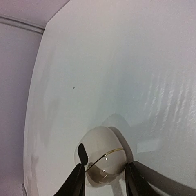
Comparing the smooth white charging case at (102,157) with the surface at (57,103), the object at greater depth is the surface at (57,103).
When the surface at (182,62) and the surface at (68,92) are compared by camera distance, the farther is the surface at (68,92).
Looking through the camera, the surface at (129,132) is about 10.1 cm away.
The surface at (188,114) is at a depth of 6.8 cm.
